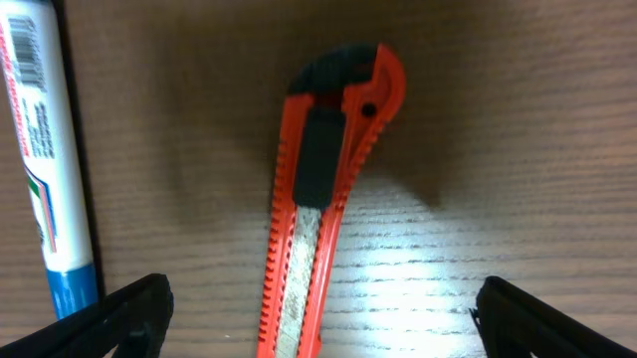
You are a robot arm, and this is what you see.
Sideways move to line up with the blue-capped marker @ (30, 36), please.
left by 9.0 cm
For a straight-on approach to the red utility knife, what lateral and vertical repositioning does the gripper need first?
right by 0.9 cm / up by 5.2 cm
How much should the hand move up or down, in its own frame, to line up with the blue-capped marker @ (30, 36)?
up by 6.8 cm
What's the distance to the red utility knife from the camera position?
10.1 cm
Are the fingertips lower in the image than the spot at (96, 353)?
no
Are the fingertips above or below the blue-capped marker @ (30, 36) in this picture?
below
